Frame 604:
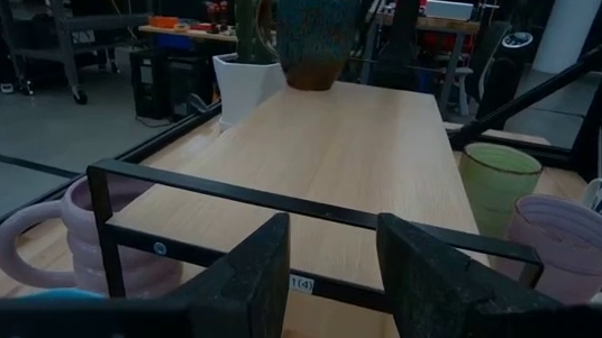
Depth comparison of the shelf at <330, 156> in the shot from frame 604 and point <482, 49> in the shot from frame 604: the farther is point <482, 49> in the shot from frame 604.
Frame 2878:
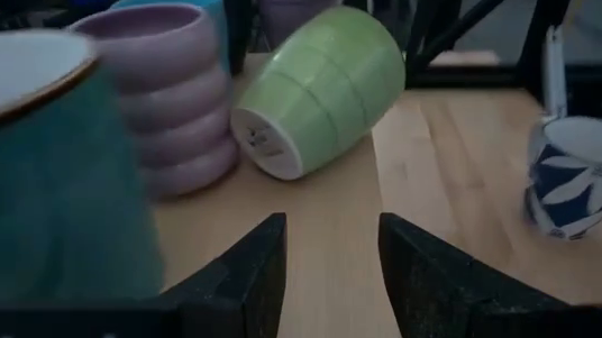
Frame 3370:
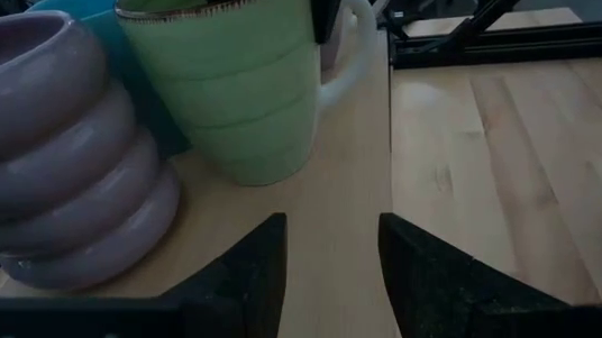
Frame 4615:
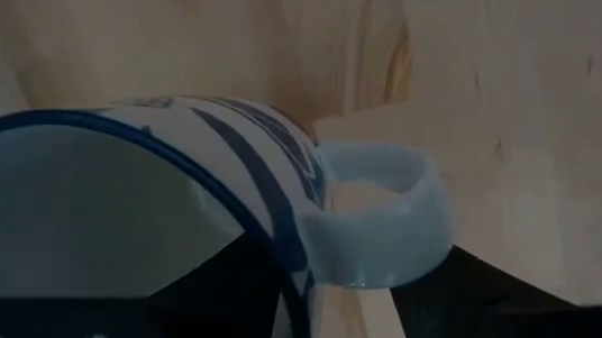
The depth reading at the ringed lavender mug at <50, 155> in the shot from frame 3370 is 12.6cm.
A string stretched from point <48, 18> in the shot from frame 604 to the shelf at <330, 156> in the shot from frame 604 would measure 422.2cm.
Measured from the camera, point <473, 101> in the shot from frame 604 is 293.8cm away.
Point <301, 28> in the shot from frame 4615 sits 14.7cm from the camera.
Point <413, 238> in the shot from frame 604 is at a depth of 8.6cm.
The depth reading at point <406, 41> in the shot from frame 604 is 66.5cm.
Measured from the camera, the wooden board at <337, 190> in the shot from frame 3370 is 19.3cm away.
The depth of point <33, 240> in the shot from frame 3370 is 13.9cm.
